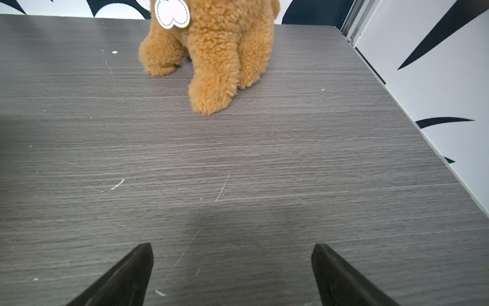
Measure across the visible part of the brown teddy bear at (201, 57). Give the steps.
Actual span ≈ 16.6 cm
Edge pixels: (138, 57), (269, 57)
Span in pixels = 269 - 138 = 131 px
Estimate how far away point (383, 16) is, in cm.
34.5
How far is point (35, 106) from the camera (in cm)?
19.3
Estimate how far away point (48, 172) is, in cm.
15.3
